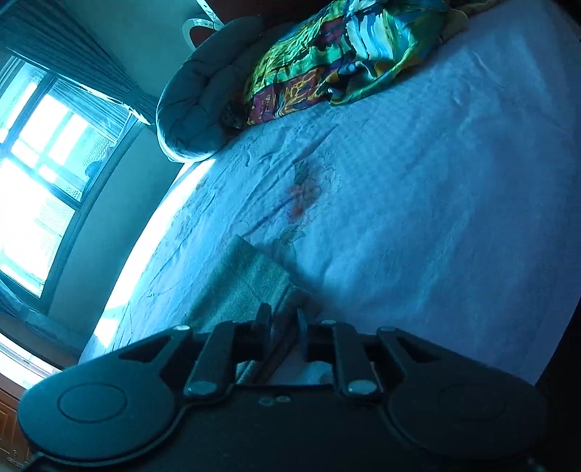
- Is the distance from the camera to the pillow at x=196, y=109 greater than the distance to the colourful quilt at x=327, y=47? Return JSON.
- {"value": true}
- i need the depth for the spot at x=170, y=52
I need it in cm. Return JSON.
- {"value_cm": 124.9}
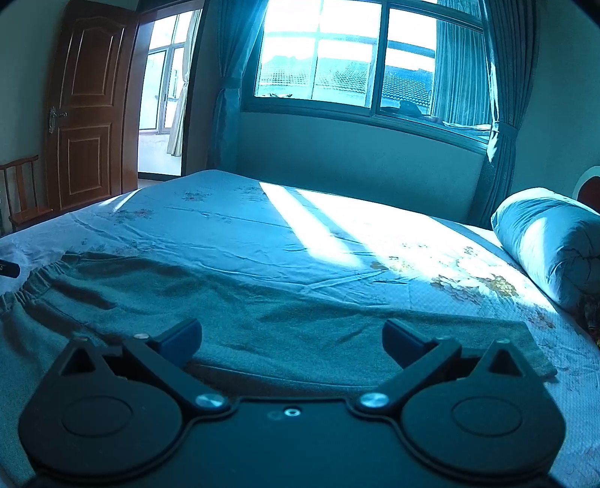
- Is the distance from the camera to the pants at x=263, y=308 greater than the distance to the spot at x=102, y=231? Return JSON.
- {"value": false}
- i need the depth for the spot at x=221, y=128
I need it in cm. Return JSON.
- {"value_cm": 152.6}
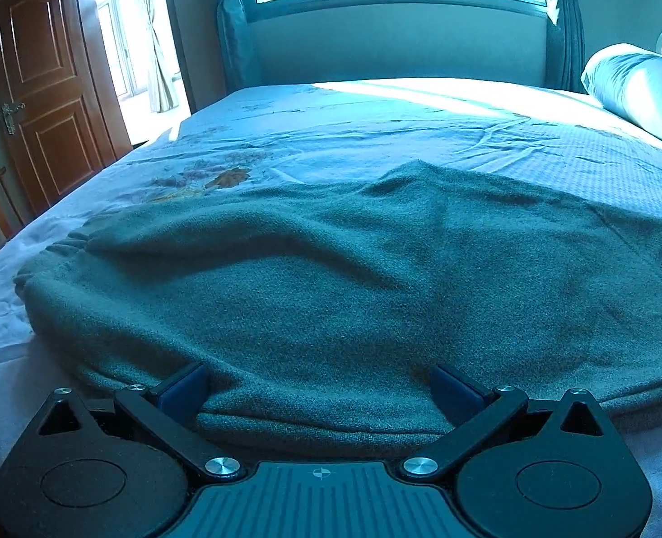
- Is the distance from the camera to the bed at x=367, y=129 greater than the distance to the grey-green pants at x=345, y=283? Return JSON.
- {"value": true}
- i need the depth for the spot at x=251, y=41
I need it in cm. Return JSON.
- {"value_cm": 139.2}
